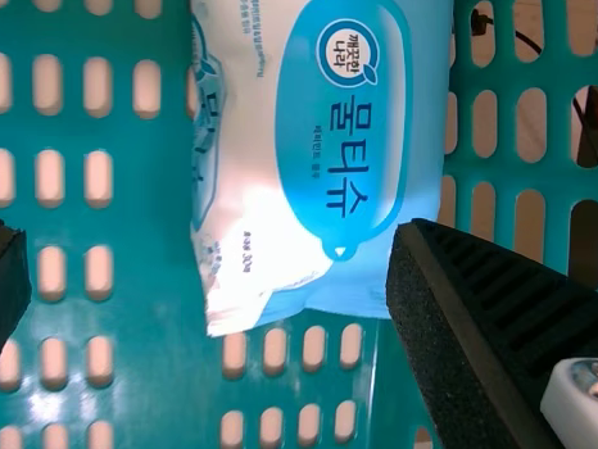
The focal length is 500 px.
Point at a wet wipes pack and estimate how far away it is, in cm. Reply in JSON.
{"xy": [321, 12], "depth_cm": 15.0}
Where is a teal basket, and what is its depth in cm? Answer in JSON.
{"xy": [116, 416], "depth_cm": 20.9}
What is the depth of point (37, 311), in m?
0.197
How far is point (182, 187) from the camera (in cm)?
19.9
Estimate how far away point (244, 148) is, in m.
0.155
